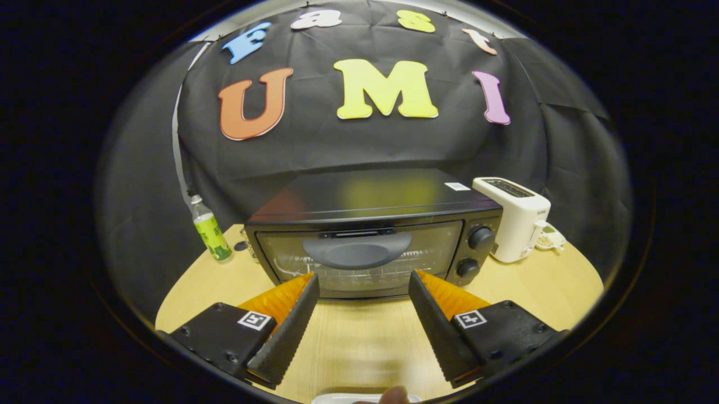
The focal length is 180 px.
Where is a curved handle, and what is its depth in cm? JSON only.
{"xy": [357, 251], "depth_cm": 17.3}
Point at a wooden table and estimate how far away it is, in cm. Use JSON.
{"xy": [359, 336], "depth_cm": 21.0}
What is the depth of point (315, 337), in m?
0.21
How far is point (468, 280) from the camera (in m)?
0.25
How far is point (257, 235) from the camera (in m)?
0.19
